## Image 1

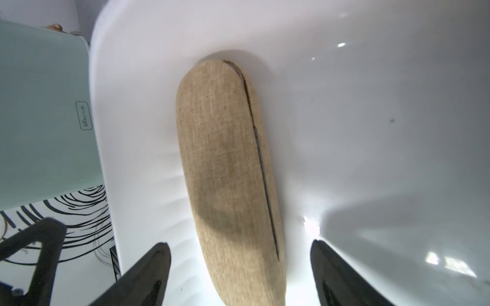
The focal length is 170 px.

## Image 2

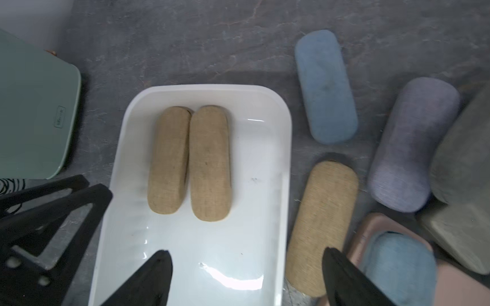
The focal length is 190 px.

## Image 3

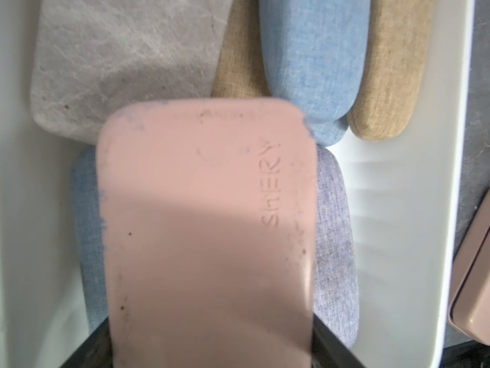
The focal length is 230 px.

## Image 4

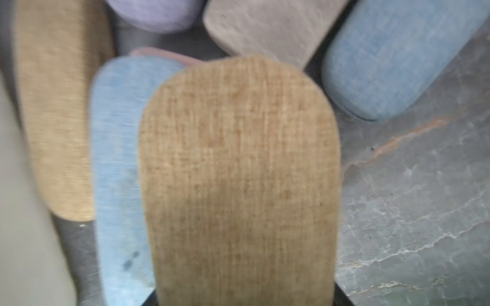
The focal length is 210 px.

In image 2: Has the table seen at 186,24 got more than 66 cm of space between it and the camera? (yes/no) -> no
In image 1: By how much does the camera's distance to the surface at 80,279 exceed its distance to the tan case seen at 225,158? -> by 33.2 cm
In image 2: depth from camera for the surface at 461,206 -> It's about 20.6 cm away.
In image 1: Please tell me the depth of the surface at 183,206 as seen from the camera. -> Estimated at 17.2 cm.
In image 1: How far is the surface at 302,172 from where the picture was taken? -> It's roughly 10.2 cm from the lens.
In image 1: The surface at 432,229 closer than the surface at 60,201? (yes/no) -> yes
